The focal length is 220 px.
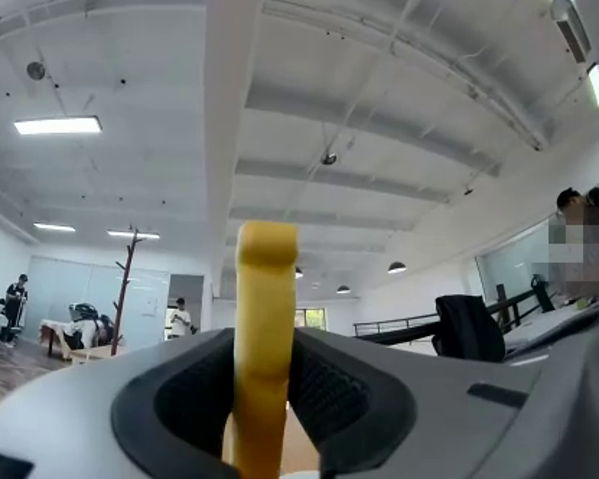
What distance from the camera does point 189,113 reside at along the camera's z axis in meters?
2.477

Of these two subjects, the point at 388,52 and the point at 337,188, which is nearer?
the point at 388,52

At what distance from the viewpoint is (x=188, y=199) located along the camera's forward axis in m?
4.393

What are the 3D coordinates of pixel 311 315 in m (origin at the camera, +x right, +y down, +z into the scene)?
(0.437, 2.610, 7.412)

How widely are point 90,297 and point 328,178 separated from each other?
21.651 feet

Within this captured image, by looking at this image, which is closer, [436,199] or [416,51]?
[416,51]

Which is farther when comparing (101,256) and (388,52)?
(101,256)

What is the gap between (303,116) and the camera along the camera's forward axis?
2628mm

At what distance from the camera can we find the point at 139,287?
4787mm

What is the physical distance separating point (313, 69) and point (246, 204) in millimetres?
3333

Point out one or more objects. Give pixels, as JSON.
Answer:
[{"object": "bread slice", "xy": [264, 335]}]

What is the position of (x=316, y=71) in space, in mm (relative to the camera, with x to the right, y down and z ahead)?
(282, -2019, 2242)

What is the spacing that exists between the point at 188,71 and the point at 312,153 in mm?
2382

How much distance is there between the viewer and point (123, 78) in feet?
5.647

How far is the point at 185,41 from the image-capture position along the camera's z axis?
1.590 metres

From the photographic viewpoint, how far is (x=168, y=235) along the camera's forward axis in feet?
18.016

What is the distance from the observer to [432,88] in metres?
2.500

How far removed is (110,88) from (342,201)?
4.997 meters
